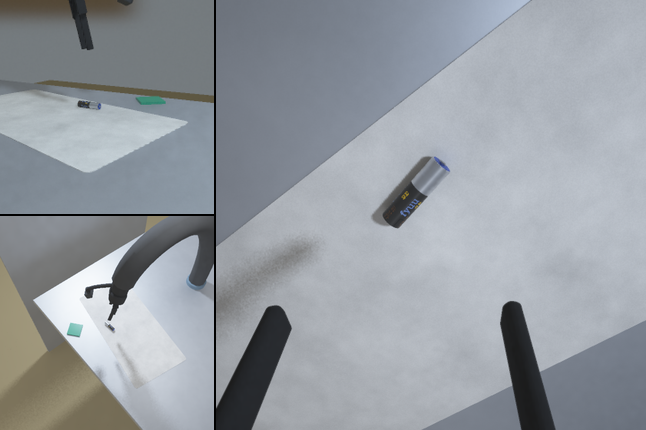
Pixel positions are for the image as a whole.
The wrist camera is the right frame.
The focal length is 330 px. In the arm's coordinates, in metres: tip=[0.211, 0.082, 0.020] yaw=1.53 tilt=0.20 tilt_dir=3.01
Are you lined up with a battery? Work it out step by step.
Battery: at (416, 192)
Going straight down, the gripper lands at: (410, 196)
Error right in the picture: about 0.004 m
Error up in the picture: about 0.003 m
Picture right, in the arm's axes = (cos(yaw), sin(yaw)) = (cos(1.53), sin(1.53)) = (0.041, 0.999)
Picture up, in the arm's axes = (-sin(yaw), cos(yaw)) = (-0.999, 0.041)
Move = error right * picture right + error up * picture up = 0.004 * (0.041, 0.999) + 0.003 * (-0.999, 0.041) = (-0.003, 0.004) m
Target = tip + move = (0.211, 0.082) + (-0.003, 0.004) = (0.208, 0.086) m
Distance to move = sqrt((-0.003)^2 + 0.004^2) = 0.005 m
Lined up (within 0.02 m)? 0.005 < 0.02, so yes
